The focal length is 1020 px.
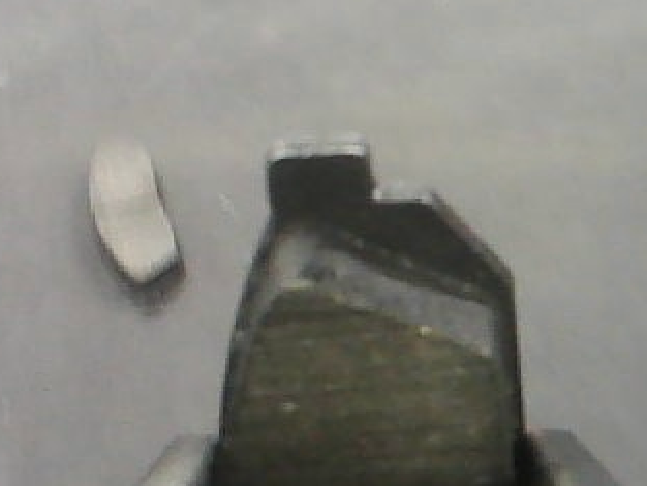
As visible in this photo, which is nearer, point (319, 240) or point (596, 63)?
point (319, 240)

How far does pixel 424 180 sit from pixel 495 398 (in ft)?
1.372

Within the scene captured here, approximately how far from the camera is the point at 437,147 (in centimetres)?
54.9

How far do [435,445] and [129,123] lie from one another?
0.478m

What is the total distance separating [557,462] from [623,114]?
1.590 feet

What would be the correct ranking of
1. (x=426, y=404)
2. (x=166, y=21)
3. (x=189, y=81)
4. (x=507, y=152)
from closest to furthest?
1. (x=426, y=404)
2. (x=507, y=152)
3. (x=189, y=81)
4. (x=166, y=21)

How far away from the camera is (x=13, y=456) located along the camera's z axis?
41.7cm

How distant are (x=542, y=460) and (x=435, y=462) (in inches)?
0.48

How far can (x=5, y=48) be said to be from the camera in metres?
0.621

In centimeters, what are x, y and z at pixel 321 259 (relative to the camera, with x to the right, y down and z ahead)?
(0.0, 0.2, 11.8)

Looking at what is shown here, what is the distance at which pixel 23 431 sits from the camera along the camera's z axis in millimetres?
425

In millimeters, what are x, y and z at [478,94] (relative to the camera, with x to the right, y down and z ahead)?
(89, -86, 582)

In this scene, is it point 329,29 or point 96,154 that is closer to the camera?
point 96,154

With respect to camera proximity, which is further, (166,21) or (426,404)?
(166,21)

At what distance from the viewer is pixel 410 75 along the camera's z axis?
1.953 ft

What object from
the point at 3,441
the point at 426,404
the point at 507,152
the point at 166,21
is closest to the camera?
the point at 426,404

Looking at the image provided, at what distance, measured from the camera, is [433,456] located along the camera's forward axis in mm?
114

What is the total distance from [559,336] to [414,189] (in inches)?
13.67

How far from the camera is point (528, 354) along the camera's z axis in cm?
44.7

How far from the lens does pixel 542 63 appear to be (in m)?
0.602

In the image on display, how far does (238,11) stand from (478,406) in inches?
22.20

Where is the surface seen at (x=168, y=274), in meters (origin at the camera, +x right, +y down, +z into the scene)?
(-0.072, 0.015, 0.480)

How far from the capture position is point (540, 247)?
0.493 metres
